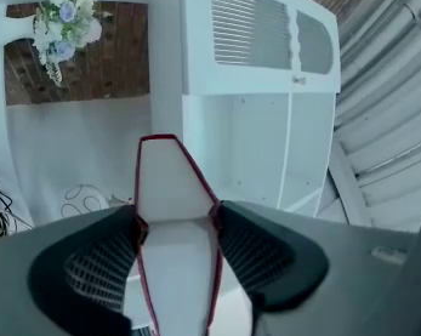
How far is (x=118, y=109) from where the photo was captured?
35.69 inches

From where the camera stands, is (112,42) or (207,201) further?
(112,42)

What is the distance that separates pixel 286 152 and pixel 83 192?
543 millimetres

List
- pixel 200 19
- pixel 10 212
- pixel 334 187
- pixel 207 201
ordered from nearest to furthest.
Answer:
pixel 207 201
pixel 200 19
pixel 10 212
pixel 334 187

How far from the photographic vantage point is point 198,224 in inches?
3.85

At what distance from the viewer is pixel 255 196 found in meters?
0.685

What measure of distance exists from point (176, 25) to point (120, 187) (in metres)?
0.767

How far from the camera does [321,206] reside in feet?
4.611

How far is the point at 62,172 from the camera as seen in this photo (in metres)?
0.700

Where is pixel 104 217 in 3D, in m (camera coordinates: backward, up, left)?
(-0.076, -0.025, 0.046)

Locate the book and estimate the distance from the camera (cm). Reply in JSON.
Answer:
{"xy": [174, 181], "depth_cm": 11.6}

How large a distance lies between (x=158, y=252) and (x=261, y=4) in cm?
50.0

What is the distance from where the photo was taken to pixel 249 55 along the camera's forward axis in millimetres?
346

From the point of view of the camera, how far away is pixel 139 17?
0.488m

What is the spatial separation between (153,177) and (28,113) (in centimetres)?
110.8

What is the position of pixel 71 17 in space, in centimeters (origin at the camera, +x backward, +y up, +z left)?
(-21.8, 29.6, 27.7)

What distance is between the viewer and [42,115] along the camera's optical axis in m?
0.695

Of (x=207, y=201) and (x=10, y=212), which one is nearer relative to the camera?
(x=207, y=201)
